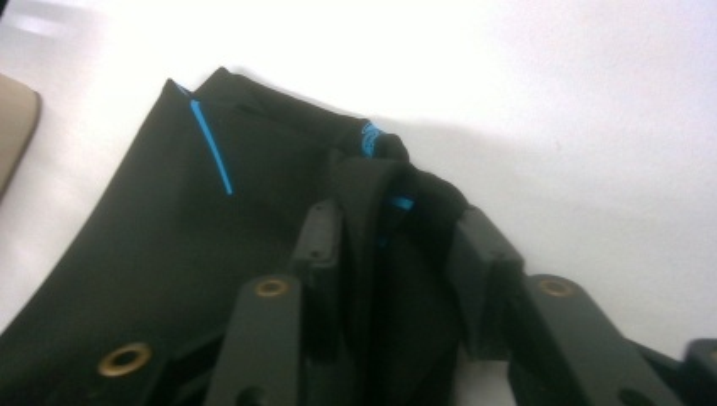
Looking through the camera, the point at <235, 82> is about 180 mm away.
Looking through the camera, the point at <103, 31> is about 265 mm away.
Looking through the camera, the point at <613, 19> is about 115 mm away.
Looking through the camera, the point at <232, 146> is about 160 mm away.
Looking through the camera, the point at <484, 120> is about 125 mm away.
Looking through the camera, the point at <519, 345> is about 67 mm away.
